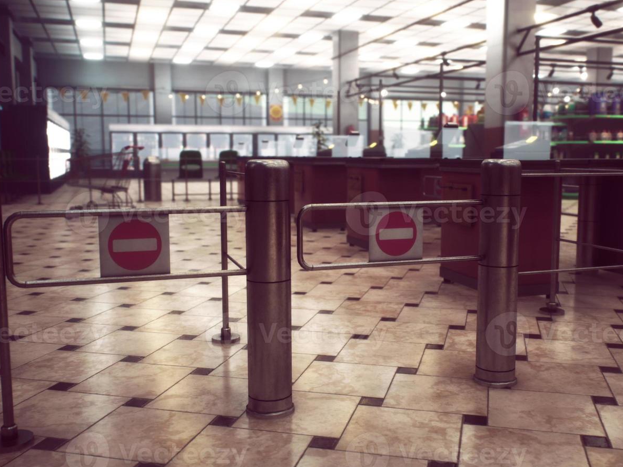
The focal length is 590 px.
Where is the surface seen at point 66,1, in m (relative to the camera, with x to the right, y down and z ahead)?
(-4.58, -4.35, 11.27)

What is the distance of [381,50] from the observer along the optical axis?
1564 centimetres

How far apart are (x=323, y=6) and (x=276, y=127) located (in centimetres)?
940

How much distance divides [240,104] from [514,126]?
14.4 meters

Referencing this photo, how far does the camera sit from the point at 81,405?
7.24 ft

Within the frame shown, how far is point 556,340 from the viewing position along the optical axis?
289 cm

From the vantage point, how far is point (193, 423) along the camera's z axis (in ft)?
6.69

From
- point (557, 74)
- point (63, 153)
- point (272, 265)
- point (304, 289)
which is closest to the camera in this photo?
point (272, 265)

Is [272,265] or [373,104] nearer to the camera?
[272,265]

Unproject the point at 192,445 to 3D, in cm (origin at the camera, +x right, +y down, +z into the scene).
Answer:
(-37, 67, 189)

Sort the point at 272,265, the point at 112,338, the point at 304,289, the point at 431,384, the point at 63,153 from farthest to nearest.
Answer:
the point at 63,153 > the point at 304,289 > the point at 112,338 > the point at 431,384 > the point at 272,265

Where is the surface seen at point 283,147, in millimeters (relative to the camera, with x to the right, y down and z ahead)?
(-980, -3047, 21071)

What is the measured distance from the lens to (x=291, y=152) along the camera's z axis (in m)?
20.5

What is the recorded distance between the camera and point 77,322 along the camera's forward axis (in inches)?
131

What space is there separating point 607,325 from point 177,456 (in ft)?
7.97

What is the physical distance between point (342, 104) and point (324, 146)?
3.61 ft

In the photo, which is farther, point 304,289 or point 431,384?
point 304,289

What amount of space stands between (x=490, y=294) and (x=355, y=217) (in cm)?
328

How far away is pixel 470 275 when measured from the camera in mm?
4000

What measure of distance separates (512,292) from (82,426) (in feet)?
5.28

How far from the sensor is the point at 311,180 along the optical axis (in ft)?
22.3

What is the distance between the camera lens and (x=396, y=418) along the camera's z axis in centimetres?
206

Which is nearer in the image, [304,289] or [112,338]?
[112,338]
